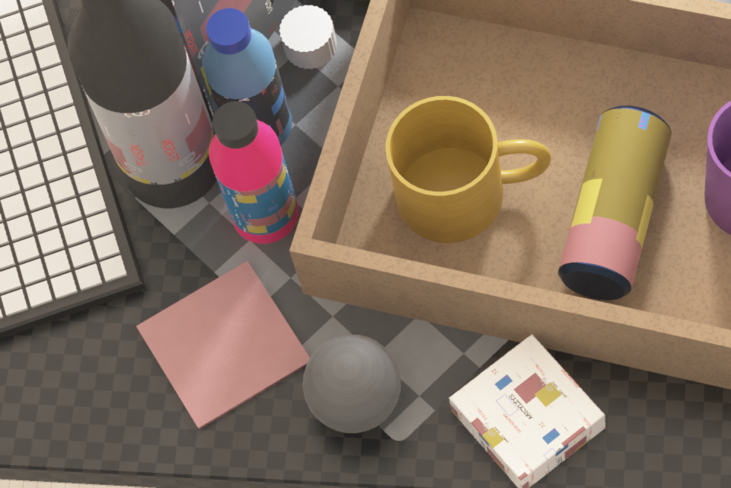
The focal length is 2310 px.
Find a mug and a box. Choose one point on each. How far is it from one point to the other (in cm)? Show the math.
Mug: pixel (451, 162), depth ≈ 170.2 cm
Box: pixel (527, 412), depth ≈ 159.1 cm
Gap in the image plane ≈ 18.3 cm
Depth gap = 170.2 - 159.1 = 11.1 cm
Distance = √(gap in the image plane² + depth gap²) = √(18.3² + 11.1²) = 21.4 cm
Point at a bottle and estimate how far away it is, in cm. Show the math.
Position in the image: (245, 70)
Edges: (210, 89), (277, 69)
Span in pixels = √((277 - 210)² + (89 - 69)²) = 70 px
Physical span ≈ 5.0 cm
Depth = focal length × physical span / span in pixels = 2310 × 5.0 / 70 = 165.0 cm
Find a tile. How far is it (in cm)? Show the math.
Position in the image: (223, 345)
Edges: (167, 377), (279, 311)
Span in pixels = √((279 - 167)² + (377 - 311)²) = 130 px
Physical span ≈ 9.3 cm
Depth = focal length × physical span / span in pixels = 2310 × 9.3 / 130 = 165.3 cm
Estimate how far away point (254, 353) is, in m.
1.658
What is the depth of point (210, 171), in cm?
170.6
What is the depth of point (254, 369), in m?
1.653
